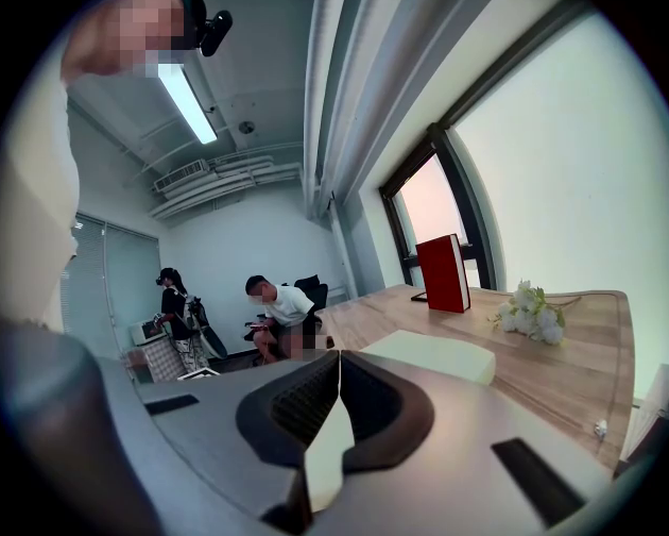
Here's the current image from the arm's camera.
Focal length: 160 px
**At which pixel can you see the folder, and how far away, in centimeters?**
(439,356), 22cm

